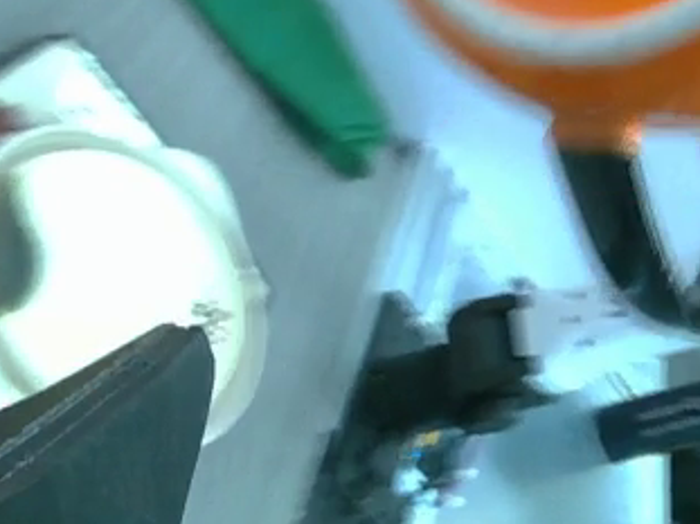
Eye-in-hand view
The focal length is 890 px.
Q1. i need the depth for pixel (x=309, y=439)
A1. approximately 24.3 in

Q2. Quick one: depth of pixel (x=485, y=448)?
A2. approximately 31.5 in

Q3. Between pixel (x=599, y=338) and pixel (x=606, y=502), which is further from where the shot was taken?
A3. pixel (x=606, y=502)

